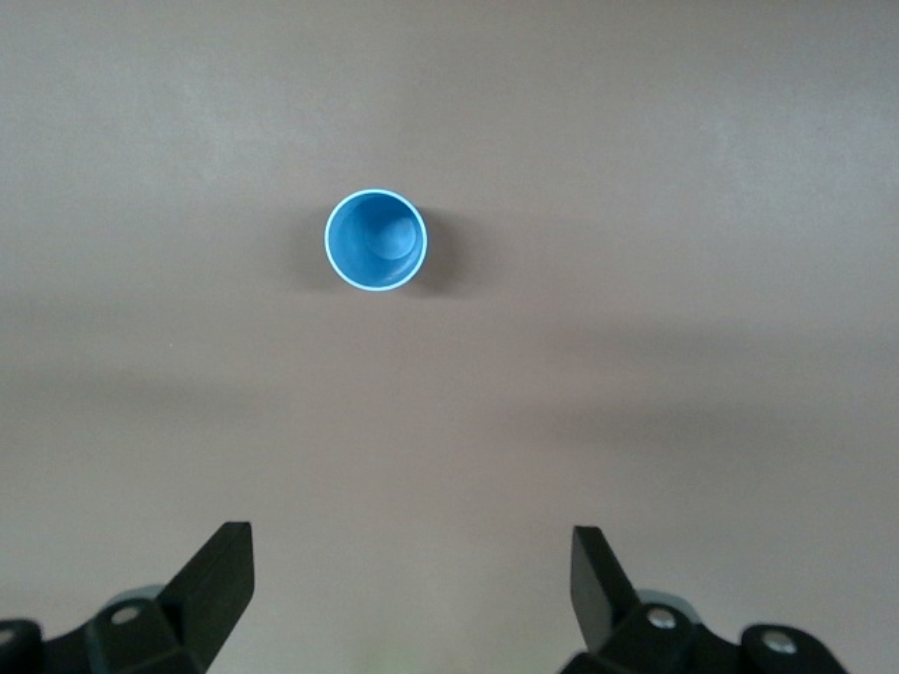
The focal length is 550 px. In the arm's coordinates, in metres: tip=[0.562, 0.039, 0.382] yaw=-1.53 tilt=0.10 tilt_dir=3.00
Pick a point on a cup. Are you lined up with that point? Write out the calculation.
Cup: pixel (377, 240)
Going straight down, the gripper lands at: (444, 318)
Offset right in the image: about -0.063 m
Offset up in the image: about 0.077 m
Image right, in the arm's axes = (cos(yaw), sin(yaw)) = (cos(-1.53), sin(-1.53)) = (0.041, -0.999)
Image up, in the arm's axes = (-sin(yaw), cos(yaw)) = (0.999, 0.041)
Move = offset right * image right + offset up * image up = -0.063 * (0.041, -0.999) + 0.077 * (0.999, 0.041) = (0.074, 0.066) m
Goal = tip + move = (0.562, 0.039) + (0.074, 0.066) = (0.636, 0.105) m
Length of the move = sqrt(0.074^2 + 0.066^2) = 0.099 m
Lined up (within 0.02 m)? 0.099 >= 0.02, so no
